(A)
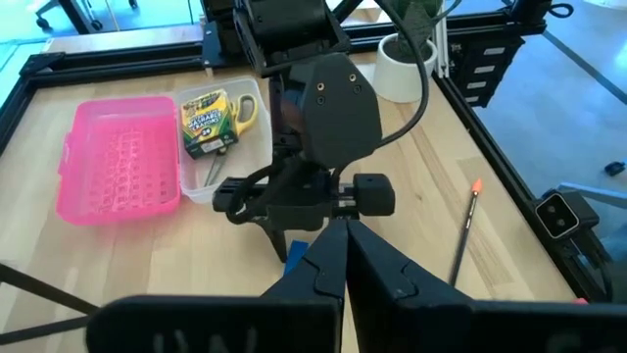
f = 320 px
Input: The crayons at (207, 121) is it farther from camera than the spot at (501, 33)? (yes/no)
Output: No
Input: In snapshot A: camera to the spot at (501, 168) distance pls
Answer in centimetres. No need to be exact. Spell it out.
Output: Forty-five centimetres
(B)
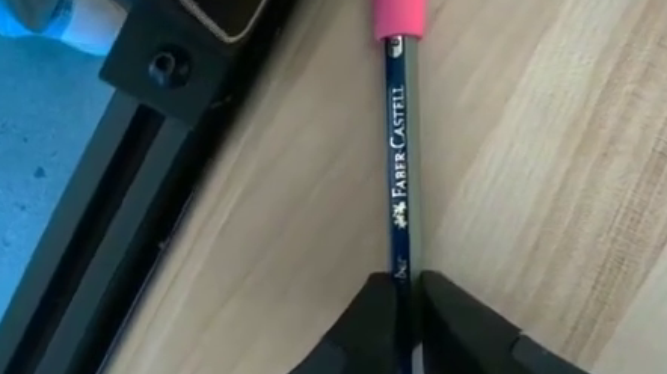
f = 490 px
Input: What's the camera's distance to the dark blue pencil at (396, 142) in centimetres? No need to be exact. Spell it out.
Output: Ten centimetres
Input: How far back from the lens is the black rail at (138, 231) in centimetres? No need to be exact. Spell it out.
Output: Eleven centimetres
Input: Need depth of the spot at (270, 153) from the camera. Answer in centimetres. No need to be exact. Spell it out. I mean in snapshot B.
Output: Eleven centimetres
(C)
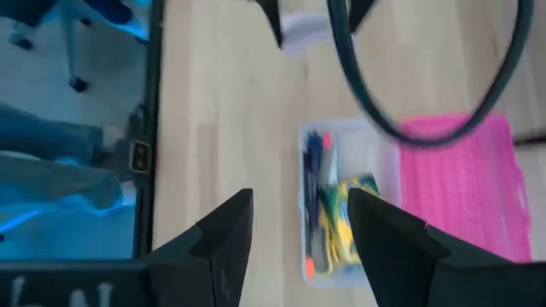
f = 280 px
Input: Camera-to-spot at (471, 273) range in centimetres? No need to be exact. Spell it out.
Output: Five centimetres
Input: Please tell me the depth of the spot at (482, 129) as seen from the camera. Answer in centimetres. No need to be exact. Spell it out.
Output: Thirty-eight centimetres
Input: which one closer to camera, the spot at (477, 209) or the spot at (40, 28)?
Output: The spot at (477, 209)
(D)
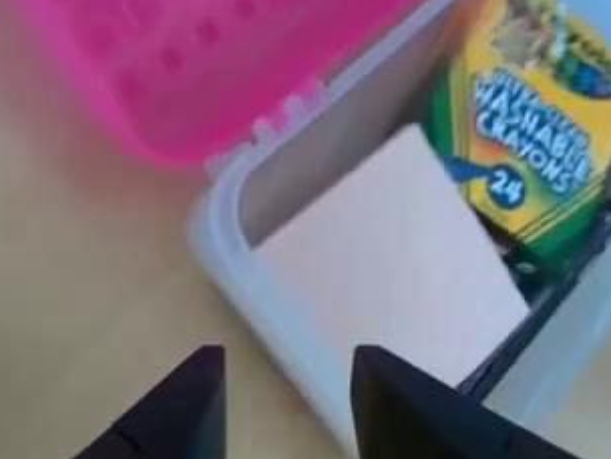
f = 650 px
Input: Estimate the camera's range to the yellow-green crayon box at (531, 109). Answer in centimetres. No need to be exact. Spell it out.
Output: Twenty-four centimetres
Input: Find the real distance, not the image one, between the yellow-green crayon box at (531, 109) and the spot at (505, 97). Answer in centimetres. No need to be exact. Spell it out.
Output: One centimetre
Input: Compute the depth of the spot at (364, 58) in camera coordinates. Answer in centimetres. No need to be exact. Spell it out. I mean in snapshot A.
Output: Sixty-three centimetres
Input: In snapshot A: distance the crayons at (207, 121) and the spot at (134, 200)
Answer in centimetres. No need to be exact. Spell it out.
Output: Fifteen centimetres
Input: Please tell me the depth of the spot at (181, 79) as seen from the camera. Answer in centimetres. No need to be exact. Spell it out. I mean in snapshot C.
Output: Forty-four centimetres
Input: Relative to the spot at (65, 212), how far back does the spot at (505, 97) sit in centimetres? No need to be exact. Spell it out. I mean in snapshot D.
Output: Six centimetres
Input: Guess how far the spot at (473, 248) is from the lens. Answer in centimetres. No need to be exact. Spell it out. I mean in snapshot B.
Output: Eleven centimetres
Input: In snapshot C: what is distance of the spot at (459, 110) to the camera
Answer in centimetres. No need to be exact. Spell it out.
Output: Forty centimetres
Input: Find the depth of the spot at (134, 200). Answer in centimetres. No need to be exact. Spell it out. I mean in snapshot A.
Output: Forty-two centimetres
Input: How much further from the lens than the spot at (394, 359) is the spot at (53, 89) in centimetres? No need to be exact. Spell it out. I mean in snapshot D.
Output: Eight centimetres
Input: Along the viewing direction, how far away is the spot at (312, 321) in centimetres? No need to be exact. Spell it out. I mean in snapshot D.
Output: Nineteen centimetres
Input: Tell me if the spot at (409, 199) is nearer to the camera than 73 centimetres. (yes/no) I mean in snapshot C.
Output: Yes
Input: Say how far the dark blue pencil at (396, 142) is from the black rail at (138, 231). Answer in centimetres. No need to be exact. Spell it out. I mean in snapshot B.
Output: Six centimetres
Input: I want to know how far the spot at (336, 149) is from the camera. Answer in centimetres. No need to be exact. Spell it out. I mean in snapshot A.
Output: Twenty-two centimetres
